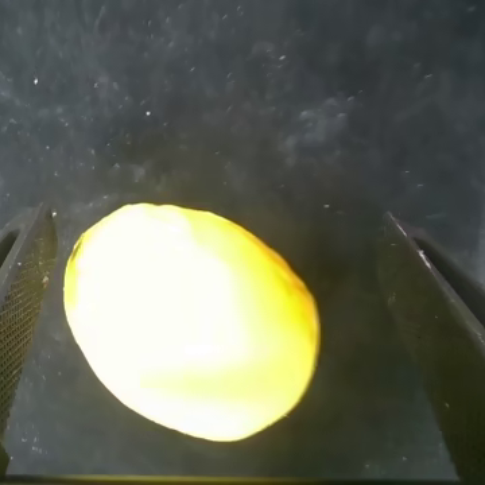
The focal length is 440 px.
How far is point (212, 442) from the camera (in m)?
0.188
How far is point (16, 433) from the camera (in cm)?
18.4
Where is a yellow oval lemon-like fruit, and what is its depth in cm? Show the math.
Location: (190, 303)
Opposite edges: (69, 259), (309, 379)
Span in pixels = √((309 − 69)² + (379 − 259)²) = 268 px
Actual span ≈ 7.5 cm
Distance = focal length × actual span / span in pixels = 440 × 7.5 / 268 = 12.3 cm
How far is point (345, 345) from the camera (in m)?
0.173
